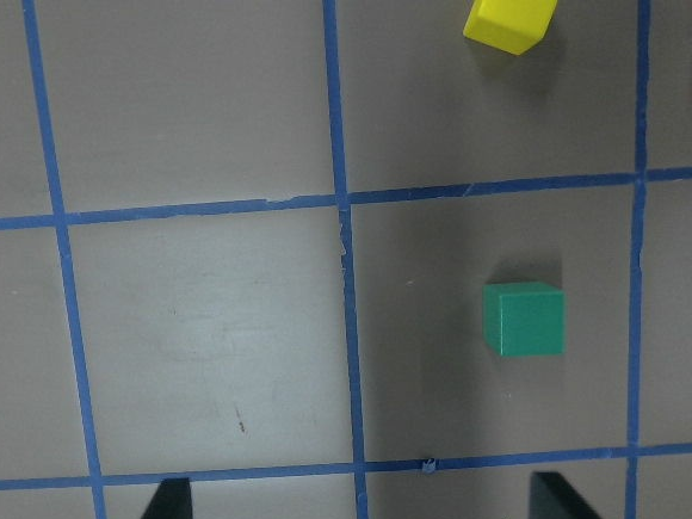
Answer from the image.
If the gripper moves 20 inches in the direction it points, is it still short of the yellow block at (507,24), or not? (Y/N)
=> N
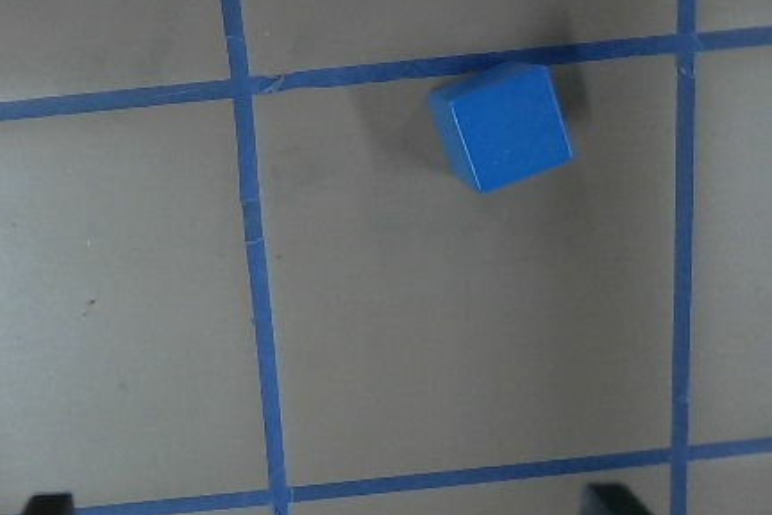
If the gripper moves 6 inches in the direction it points, is it still short of the blue block at (501,127), or not? (Y/N)
=> Y
